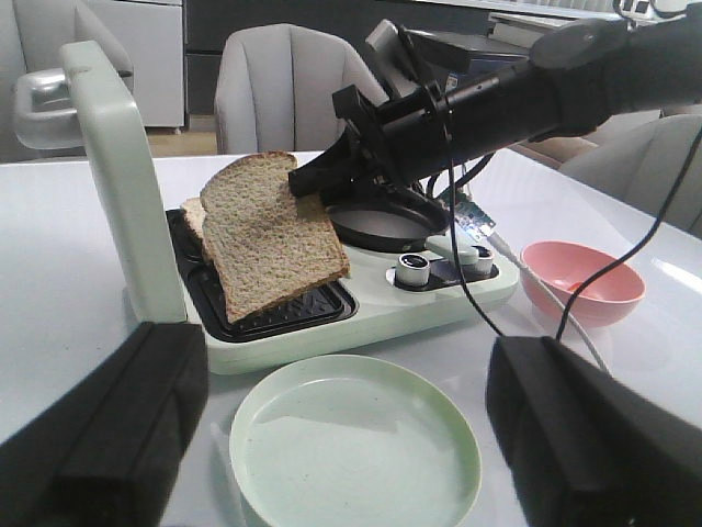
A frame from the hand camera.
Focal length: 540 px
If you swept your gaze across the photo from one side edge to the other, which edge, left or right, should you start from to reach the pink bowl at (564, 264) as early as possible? right
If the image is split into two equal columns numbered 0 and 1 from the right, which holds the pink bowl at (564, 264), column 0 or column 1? column 0
